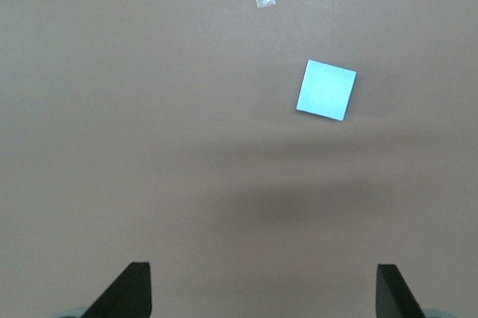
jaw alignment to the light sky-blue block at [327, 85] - 57 mm to the right, 86 mm up
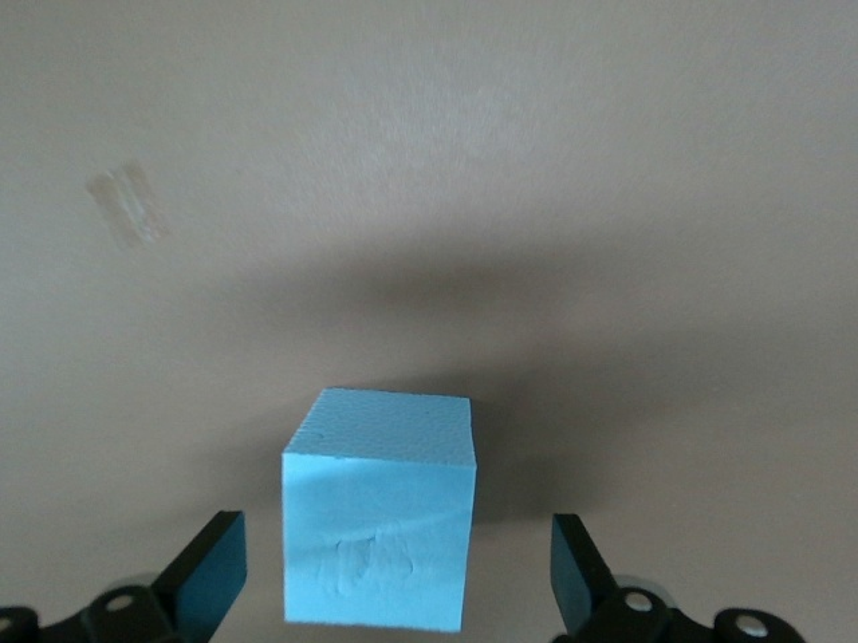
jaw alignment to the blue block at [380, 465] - 5 mm to the left, 25 mm up
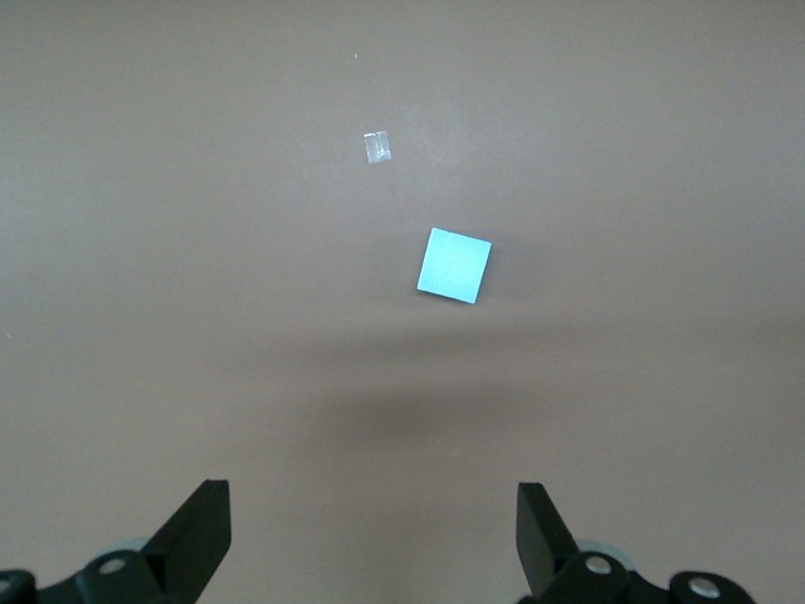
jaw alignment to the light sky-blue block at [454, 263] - 58 mm to the right, 77 mm up
